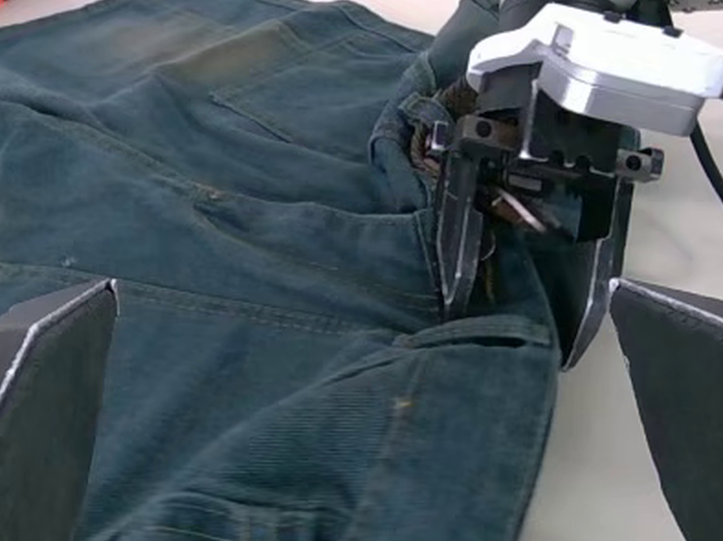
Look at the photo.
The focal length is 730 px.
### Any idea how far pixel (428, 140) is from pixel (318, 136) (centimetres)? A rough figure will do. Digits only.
11

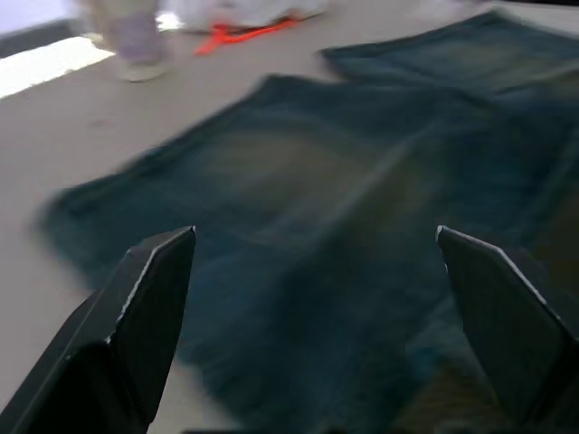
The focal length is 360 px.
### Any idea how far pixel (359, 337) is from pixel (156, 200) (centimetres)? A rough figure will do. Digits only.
16

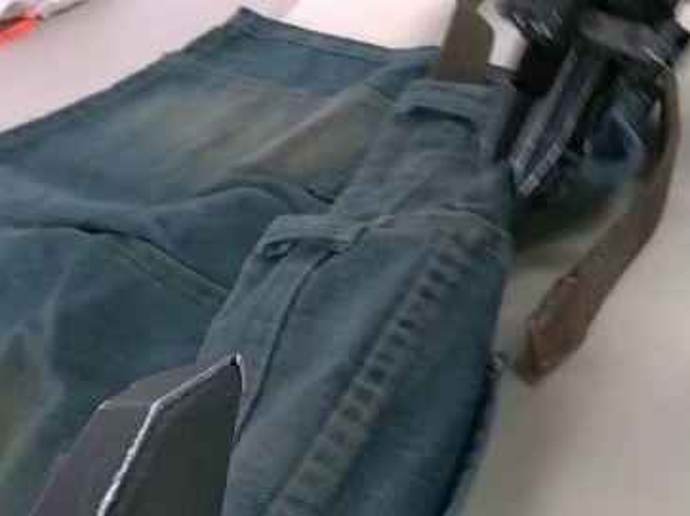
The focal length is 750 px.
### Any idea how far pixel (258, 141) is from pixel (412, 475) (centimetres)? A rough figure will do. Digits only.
28

